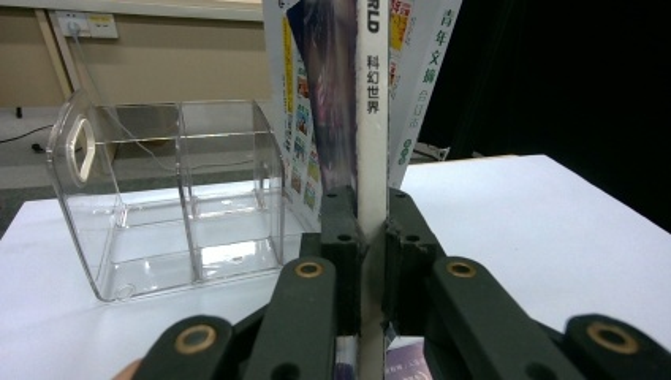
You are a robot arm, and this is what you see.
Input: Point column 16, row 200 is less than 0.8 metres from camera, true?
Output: No.
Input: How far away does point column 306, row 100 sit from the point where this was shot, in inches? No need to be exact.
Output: 13 inches.
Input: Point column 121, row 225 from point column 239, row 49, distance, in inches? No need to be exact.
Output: 49 inches.
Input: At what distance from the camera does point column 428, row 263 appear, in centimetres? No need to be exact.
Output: 8 centimetres.
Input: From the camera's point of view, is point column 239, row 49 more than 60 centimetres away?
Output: Yes.
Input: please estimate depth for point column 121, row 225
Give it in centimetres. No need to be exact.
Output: 37 centimetres.
